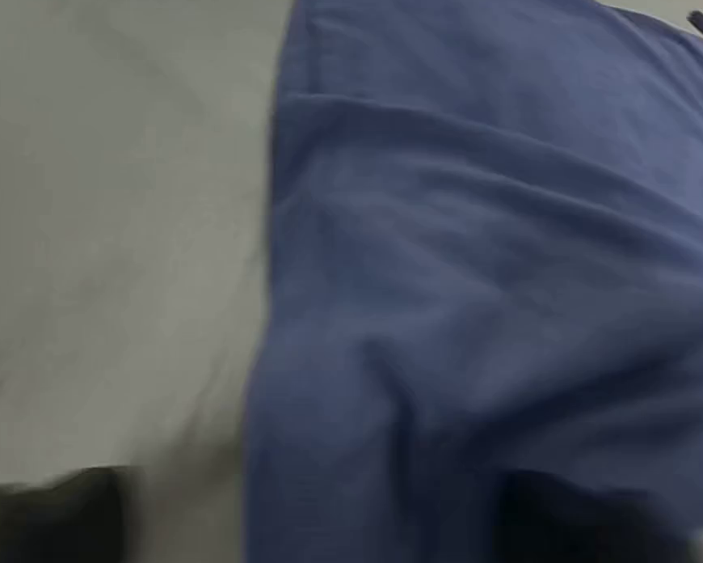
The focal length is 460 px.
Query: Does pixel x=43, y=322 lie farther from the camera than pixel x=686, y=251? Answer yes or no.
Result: No.
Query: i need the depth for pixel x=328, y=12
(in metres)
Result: 0.209m.
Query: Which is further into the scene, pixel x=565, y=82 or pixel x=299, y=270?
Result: Pixel x=565, y=82.
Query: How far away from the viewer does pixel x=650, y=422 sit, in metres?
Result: 0.153m.
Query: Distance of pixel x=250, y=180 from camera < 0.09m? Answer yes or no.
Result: No.
